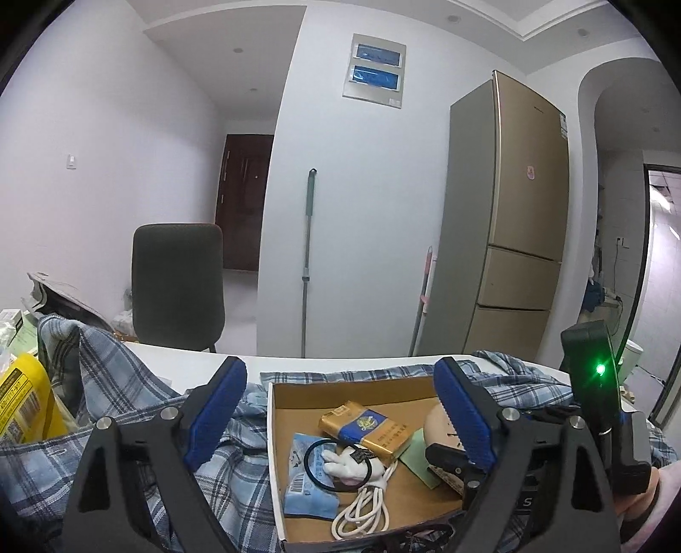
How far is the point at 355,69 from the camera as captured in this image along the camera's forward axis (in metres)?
1.083

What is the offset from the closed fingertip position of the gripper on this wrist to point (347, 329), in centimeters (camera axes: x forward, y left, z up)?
(133.0, -4.4, -20.4)

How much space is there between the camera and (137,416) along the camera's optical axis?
0.490 feet

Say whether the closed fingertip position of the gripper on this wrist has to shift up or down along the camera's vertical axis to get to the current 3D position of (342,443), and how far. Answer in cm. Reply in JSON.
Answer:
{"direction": "down", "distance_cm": 11.0}

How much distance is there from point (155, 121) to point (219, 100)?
4.733 ft

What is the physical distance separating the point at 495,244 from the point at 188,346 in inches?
51.47

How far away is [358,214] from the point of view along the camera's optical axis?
1.311m

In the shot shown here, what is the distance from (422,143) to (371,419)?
142.4cm

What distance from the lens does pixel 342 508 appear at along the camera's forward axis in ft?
0.526

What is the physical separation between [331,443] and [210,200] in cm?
400.4

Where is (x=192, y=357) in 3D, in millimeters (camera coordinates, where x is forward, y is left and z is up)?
(352, 231, -110)

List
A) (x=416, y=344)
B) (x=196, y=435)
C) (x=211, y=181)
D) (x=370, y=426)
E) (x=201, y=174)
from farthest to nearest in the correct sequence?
1. (x=211, y=181)
2. (x=201, y=174)
3. (x=416, y=344)
4. (x=370, y=426)
5. (x=196, y=435)

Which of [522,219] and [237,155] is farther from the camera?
[237,155]

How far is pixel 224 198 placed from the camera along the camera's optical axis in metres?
3.612

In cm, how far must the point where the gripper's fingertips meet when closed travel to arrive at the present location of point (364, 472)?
12.1

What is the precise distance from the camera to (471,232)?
1052 mm

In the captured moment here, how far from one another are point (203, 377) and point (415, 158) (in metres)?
1.389

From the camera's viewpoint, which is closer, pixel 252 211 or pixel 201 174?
pixel 201 174

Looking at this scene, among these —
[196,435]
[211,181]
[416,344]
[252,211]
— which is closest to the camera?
[196,435]

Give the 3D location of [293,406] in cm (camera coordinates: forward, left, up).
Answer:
(27.9, 5.4, -13.8)

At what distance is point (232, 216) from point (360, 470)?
408.3 centimetres

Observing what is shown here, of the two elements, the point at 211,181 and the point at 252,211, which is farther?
the point at 252,211

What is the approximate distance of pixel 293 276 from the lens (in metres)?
1.351

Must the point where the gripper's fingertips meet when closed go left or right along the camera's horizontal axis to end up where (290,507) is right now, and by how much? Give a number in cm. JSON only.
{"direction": "left", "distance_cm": 3.7}

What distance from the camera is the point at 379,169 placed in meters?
1.262

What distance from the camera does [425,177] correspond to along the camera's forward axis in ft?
4.238

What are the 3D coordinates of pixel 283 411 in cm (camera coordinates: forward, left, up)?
(27.3, 6.6, -14.3)
